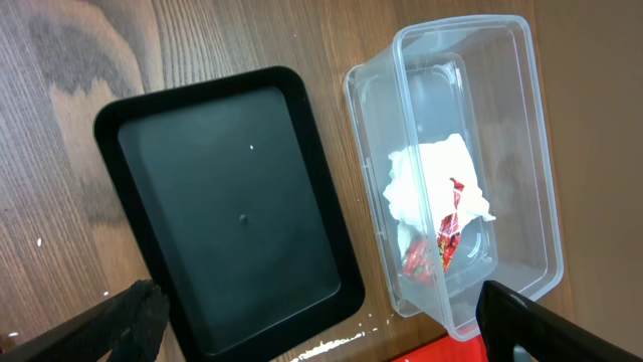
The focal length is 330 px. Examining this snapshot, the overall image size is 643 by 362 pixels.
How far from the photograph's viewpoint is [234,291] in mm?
338

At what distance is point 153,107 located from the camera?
289mm

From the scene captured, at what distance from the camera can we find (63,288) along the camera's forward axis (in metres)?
0.28

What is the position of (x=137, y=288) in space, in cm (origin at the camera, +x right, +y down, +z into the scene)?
(-4.8, 2.8, 8.4)

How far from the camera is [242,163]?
33.8cm

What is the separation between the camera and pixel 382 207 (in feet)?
1.31

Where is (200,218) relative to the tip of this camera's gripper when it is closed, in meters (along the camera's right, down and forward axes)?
(-0.119, 0.003, 0.228)

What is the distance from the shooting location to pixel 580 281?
0.56 metres

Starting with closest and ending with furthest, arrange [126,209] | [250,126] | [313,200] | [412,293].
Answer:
[126,209]
[250,126]
[313,200]
[412,293]

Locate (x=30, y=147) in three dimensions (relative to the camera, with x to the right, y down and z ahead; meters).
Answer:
(-0.243, -0.029, 0.270)

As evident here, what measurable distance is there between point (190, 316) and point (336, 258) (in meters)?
0.16

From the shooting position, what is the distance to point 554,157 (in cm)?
54.5

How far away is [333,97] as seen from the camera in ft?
1.24

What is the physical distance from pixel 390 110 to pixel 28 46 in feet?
1.06

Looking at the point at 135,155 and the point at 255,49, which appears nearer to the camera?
the point at 135,155

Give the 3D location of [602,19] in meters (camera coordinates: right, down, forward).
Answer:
(0.386, -0.223, 0.444)

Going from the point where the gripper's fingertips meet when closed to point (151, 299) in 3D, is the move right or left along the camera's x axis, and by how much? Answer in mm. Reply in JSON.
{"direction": "left", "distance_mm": 45}

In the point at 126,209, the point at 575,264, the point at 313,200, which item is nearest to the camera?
the point at 126,209

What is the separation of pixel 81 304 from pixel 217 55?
26.1 centimetres

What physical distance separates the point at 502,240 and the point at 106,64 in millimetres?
509

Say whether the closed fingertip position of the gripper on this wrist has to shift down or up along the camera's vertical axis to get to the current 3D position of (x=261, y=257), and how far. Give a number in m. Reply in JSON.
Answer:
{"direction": "down", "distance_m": 0.048}

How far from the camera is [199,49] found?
1.045 feet

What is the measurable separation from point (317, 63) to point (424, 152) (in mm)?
164

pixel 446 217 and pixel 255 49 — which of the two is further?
pixel 446 217

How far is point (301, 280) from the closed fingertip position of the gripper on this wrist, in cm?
28.3

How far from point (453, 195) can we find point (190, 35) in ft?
1.14

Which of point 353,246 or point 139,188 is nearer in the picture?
point 139,188
